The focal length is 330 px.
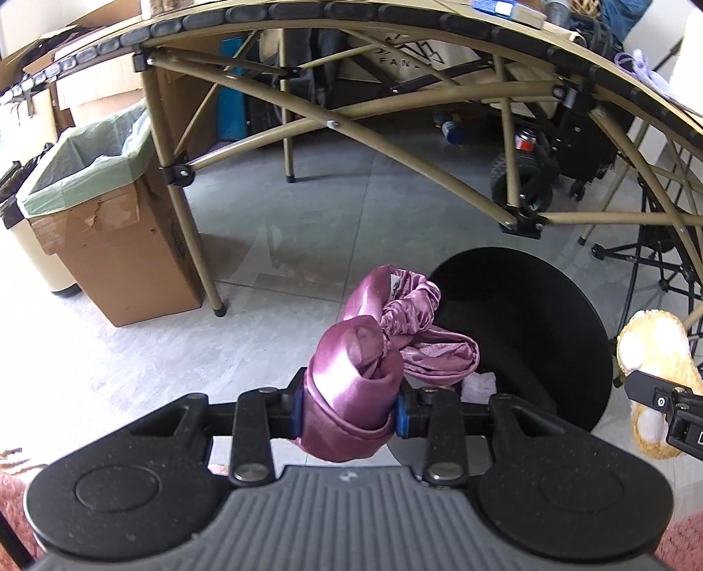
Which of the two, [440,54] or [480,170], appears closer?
[440,54]

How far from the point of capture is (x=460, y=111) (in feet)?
3.558

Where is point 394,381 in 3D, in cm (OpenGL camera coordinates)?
(1.4, -3.2, -10.7)

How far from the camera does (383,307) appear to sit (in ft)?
0.519

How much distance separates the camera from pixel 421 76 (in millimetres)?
647

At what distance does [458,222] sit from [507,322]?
0.423m

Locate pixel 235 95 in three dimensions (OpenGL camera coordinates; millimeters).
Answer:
(-347, 573, -839)

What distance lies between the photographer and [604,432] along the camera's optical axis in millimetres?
457

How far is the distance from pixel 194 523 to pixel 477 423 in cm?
7.9

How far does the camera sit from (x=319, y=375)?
0.109 meters

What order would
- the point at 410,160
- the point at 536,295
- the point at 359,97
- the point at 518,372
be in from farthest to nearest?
the point at 359,97, the point at 518,372, the point at 536,295, the point at 410,160

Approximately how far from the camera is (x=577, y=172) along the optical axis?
2.443 feet

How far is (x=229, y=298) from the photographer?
60.8cm

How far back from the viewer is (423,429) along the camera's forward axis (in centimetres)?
9.4

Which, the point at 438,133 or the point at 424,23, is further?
the point at 438,133

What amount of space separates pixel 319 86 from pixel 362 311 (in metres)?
0.709

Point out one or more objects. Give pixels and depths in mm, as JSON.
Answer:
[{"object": "pale green bag", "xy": [80, 160], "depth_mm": 436}]

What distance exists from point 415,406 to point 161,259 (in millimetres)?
495
